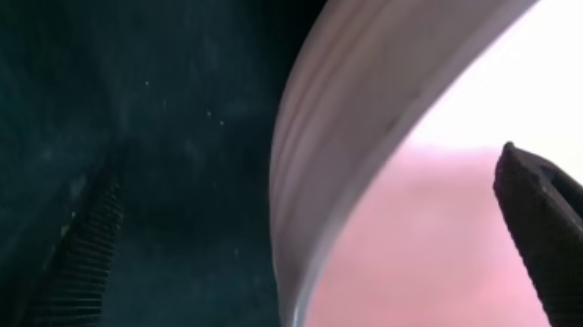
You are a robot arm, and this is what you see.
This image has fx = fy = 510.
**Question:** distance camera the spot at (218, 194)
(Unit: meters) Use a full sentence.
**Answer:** The camera sees the spot at (218, 194) at a depth of 0.152 m.

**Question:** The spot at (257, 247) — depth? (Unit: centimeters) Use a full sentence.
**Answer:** Relative to the camera, the spot at (257, 247) sits at a depth of 17.4 cm.

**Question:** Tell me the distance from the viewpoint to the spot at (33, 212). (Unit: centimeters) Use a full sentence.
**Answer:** Seen from the camera, the spot at (33, 212) lies at a depth of 13.3 cm.

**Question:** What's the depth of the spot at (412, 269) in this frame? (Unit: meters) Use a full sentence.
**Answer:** From the lens, the spot at (412, 269) is about 0.152 m away.

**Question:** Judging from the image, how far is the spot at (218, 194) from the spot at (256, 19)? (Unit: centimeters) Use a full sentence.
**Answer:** The actual distance between the spot at (218, 194) and the spot at (256, 19) is close to 5.6 cm.

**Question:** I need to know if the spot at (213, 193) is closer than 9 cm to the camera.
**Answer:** No.

